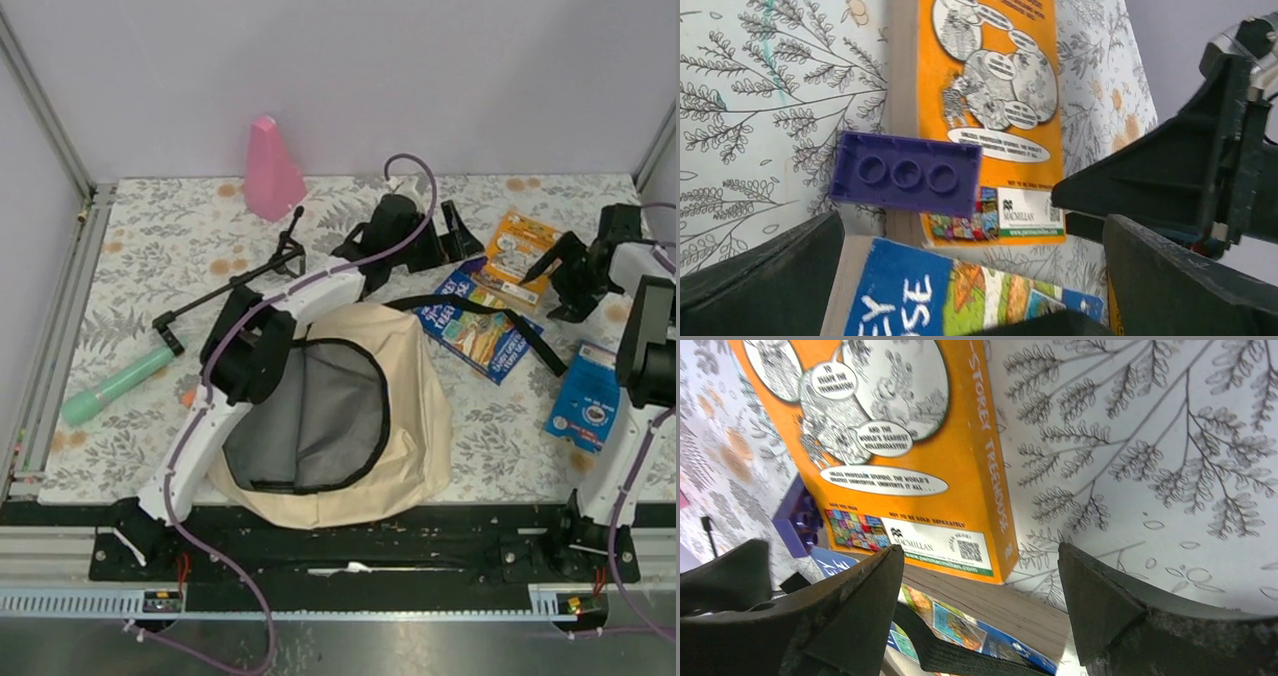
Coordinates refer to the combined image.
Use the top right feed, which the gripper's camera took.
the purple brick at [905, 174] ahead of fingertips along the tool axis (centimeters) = 4.3
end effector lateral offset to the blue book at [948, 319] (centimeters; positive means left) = 1.0
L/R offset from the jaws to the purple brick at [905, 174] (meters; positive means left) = 0.029
